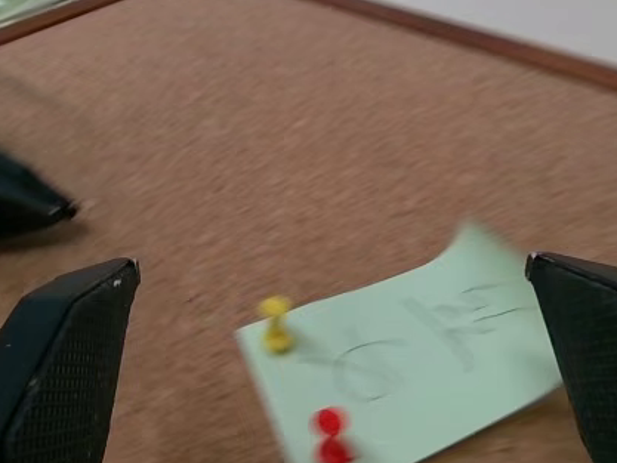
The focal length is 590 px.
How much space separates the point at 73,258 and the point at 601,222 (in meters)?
0.16

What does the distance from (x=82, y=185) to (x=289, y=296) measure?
9.1 centimetres

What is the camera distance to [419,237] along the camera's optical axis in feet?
0.57

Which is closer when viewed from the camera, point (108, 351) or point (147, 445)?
point (108, 351)

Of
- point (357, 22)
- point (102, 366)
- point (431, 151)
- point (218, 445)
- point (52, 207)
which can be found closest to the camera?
point (102, 366)

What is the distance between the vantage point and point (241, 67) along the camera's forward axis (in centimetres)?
26.0

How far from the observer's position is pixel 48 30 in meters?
0.30

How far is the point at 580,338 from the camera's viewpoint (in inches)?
3.52

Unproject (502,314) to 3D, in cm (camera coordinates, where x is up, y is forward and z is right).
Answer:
(-2.1, 15.1, 4.9)

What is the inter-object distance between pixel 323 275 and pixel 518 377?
56 millimetres

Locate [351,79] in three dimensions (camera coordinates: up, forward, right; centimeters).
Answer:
(6.5, 24.8, 1.8)

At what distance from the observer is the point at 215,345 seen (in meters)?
0.15

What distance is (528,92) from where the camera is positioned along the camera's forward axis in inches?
9.22

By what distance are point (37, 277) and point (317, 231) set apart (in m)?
0.08

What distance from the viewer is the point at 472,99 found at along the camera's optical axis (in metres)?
0.23

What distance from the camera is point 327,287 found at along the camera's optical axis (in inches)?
6.30

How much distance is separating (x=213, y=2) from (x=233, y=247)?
203mm

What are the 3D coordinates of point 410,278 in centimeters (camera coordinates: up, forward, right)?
(-1.3, 16.1, 2.8)

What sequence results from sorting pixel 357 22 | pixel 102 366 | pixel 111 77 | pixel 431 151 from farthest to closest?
pixel 357 22 > pixel 111 77 > pixel 431 151 > pixel 102 366

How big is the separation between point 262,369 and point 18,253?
3.54 inches

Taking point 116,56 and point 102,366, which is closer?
point 102,366

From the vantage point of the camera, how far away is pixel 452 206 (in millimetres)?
184

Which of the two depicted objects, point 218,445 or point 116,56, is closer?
point 218,445
